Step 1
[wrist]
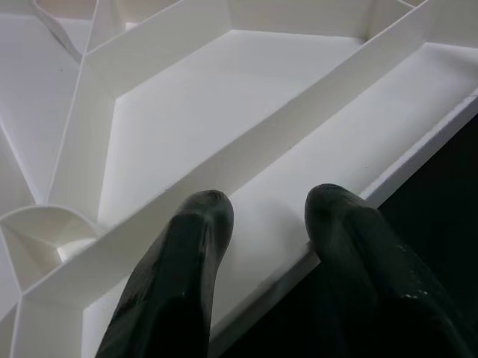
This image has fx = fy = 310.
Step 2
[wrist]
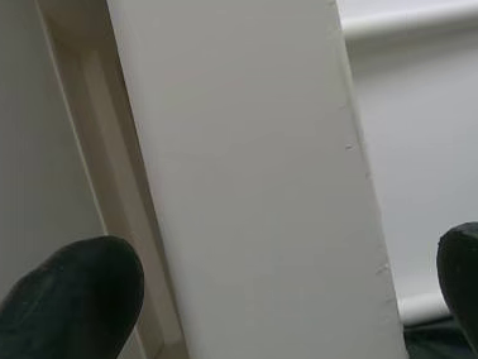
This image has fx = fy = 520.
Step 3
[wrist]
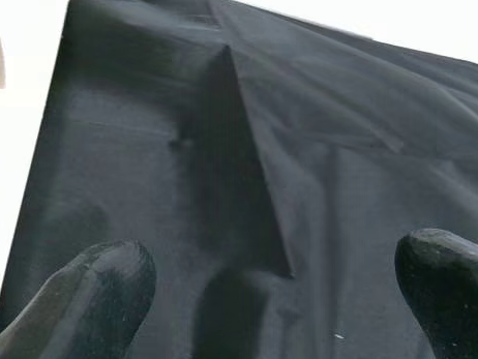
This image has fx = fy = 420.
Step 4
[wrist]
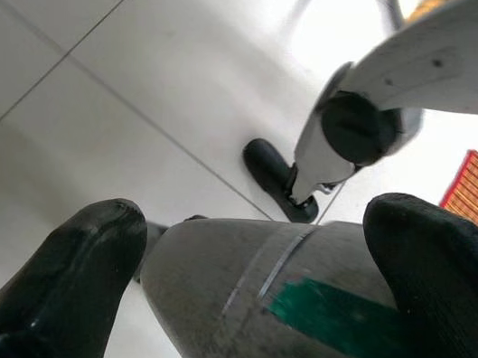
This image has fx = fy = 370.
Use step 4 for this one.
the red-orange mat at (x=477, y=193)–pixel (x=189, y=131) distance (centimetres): 58.4
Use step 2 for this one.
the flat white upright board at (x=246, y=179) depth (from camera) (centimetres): 11.1
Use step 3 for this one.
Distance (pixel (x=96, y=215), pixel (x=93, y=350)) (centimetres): 17.9
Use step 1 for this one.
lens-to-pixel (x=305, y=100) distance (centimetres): 14.0
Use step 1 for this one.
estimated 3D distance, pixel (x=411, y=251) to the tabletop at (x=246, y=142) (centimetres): 8.0
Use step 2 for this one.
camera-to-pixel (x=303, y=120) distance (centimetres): 10.9
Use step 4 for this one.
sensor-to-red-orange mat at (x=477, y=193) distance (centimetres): 75.7
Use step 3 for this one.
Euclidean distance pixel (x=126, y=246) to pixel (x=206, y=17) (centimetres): 44.9
